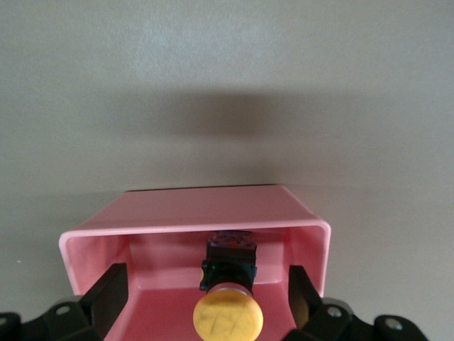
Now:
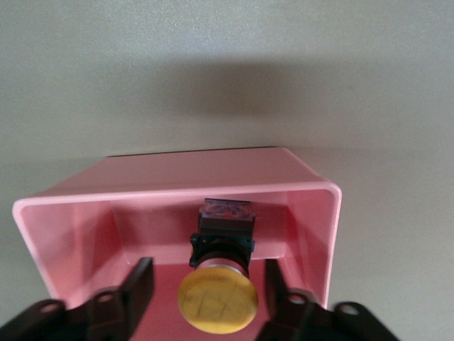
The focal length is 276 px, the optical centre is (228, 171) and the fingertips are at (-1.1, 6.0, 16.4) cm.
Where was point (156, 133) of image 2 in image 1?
[167, 169]
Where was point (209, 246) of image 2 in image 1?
[218, 272]
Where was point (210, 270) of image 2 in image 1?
[221, 293]
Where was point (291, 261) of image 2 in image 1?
[288, 285]
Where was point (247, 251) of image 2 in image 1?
[251, 276]
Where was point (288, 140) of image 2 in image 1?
[285, 178]
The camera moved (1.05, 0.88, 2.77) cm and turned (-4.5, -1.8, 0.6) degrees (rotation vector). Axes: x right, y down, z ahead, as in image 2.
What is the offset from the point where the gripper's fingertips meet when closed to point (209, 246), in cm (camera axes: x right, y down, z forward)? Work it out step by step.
Same point in image 1: (218, 272)
Lens distortion: small
Without the rotation = (218, 272) rotated by (4.5, 1.8, -0.6) degrees = (228, 248)
Shift in x = 228 - 209 = 19 px
Pixels from centre = 228 - 228 = 0 px
Depth = (focal length · move right - pixels from centre · move ahead) / shift = (276 · 1.05 - 0 · 2.77) / 19 = (289.8 - 0) / 19 = 289.8 / 19 = 15.3 cm
Right of the camera = (x - centre x) · depth / focal length = (209 - 228) · 15.3 / 276 = -1.1 cm
Down from the camera = (y - centre y) · depth / focal length = (246 - 171) · 15.3 / 276 = 4.2 cm
From the fingertips = (right, down, depth) - fingertips = (-1.1, 4.2, 15.3) - (-1.1, 6.0, 16.4) = (0.0, -1.8, -1.1) cm
If I closed now, would that point be between the fingertips? no
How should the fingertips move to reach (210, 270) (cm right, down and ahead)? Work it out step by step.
Same point in image 1: (221, 293)
Lens distortion: small
Without the rotation = (221, 293) rotated by (4.5, 1.8, -0.6) degrees = (231, 268)
Shift in x = 231 - 210 = 21 px
Pixels from centre = 231 - 228 = 3 px
Depth = (focal length · move right - pixels from centre · move ahead) / shift = (276 · 1.05 - 3 · 2.77) / 21 = (289.8 - 8.31) / 21 = 281.49 / 21 = 13.4 cm
Right of the camera = (x - centre x) · depth / focal length = (210 - 228) · 13.4 / 276 = -0.9 cm
Down from the camera = (y - centre y) · depth / focal length = (270 - 171) · 13.4 / 276 = 4.8 cm
From the fingertips = (right, down, depth) - fingertips = (-0.9, 4.8, 13.4) - (-1.1, 6.0, 16.4) = (0.2, -1.2, -3.0) cm
If I closed now, would that point be between the fingertips? maybe
